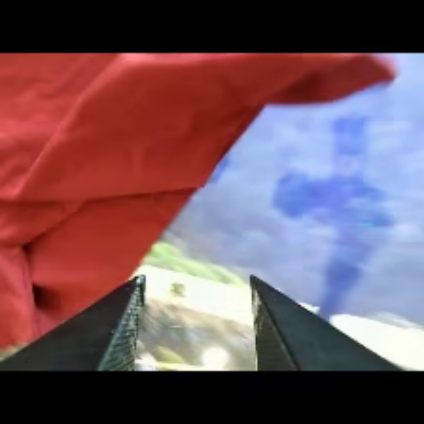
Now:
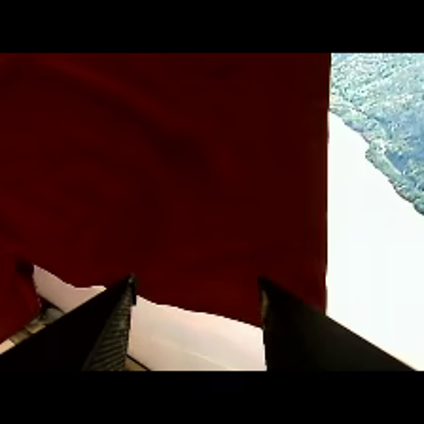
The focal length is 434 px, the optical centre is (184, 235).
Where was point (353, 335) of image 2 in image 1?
on the gripper
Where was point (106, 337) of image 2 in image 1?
on the gripper
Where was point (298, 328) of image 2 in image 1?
on the gripper
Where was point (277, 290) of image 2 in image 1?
on the gripper
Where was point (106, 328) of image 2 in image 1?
on the gripper
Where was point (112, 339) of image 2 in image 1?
on the gripper
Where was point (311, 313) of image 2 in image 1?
on the gripper
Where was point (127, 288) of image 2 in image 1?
on the gripper
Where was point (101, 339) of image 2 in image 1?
on the gripper
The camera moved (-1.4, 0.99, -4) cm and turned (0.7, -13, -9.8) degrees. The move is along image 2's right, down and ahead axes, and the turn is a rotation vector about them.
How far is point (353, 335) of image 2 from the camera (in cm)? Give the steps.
Match in image 1: it moves with the camera, so can't triangulate
Estimated depth ≈ 11.6 cm
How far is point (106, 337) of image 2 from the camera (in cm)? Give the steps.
Match in image 1: it moves with the camera, so can't triangulate
Estimated depth ≈ 12.8 cm
